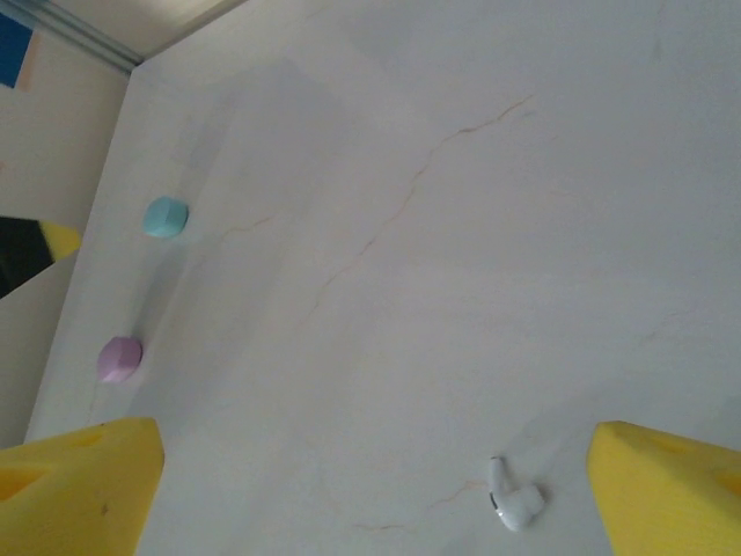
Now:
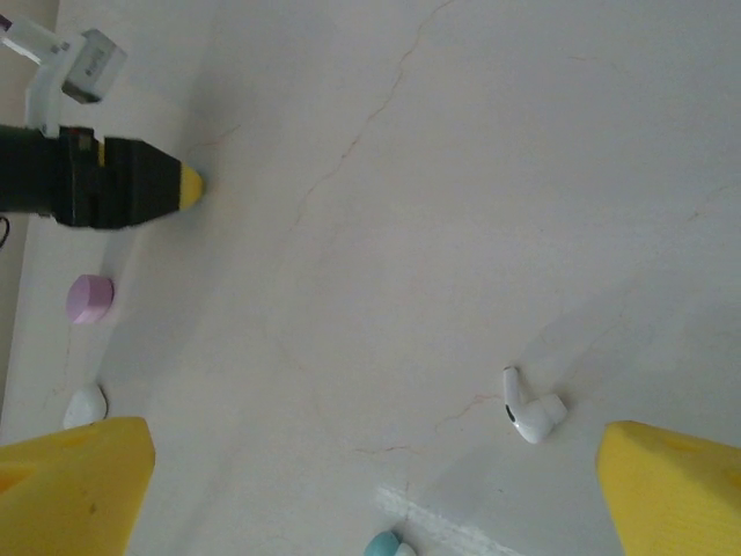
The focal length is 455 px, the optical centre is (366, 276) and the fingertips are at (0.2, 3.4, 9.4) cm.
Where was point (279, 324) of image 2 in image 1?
[292, 399]
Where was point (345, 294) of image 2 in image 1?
[354, 377]
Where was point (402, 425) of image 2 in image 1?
[398, 505]
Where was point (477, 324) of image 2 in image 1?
[469, 415]
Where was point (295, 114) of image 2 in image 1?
[319, 213]
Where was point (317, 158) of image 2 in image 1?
[337, 253]
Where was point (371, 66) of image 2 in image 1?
[387, 180]
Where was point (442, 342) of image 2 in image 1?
[438, 429]
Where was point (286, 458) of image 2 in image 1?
[291, 528]
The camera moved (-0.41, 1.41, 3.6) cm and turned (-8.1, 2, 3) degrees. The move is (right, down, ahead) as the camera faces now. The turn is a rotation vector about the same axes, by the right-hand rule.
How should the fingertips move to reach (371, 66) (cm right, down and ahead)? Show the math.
Match in image 1: (387, 180)
Lens distortion: small
Corrected for the turn = (387, 180) rotated by (8.1, -2, -3) degrees = (365, 110)
Shift in y = 110 - 66 = 44 px
Pixels from centre = 110 - 276 = -166 px
Depth = (focal length * move down - pixels from centre * move ahead) / shift = (455 * 1.41 - (-166) * 3.6) / 44 = (641.55 - (-597.6)) / 44 = 1239.15 / 44 = 28.2 cm
Right of the camera = (x - centre x) * depth / focal length = (371 - 366) * 28.2 / 455 = 0.3 cm
Down from the camera = (y - centre y) * depth / focal length = (66 - 276) * 28.2 / 455 = -13.0 cm
From the fingertips = (right, down, depth) - fingertips = (0.3, -13.0, 28.2) - (0.2, 3.4, 9.4) = (0.1, -16.4, 18.8) cm
Is that point where the fingertips would close? no
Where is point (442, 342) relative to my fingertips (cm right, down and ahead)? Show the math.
Match in image 1: (438, 429)
Lens distortion: small
Corrected for the turn = (438, 429) rotated by (8.1, -2, -3) degrees = (425, 356)
Shift in x = 425 - 442 = -17 px
Pixels from centre = 425 - 366 = 59 px
Depth = (focal length * move right - pixels from centre * move ahead) / shift = (455 * (-0.41) - 59 * 3.6) / (-17) = (-186.55 - 212.4) / (-17) = -398.95 / (-17) = 23.5 cm
Right of the camera = (x - centre x) * depth / focal length = (442 - 366) * 23.5 / 455 = 3.9 cm
Down from the camera = (y - centre y) * depth / focal length = (342 - 276) * 23.5 / 455 = 3.4 cm
From the fingertips = (right, down, depth) - fingertips = (3.9, 3.4, 23.5) - (0.2, 3.4, 9.4) = (3.7, 0.0, 14.1) cm
Is that point where the fingertips would close? no
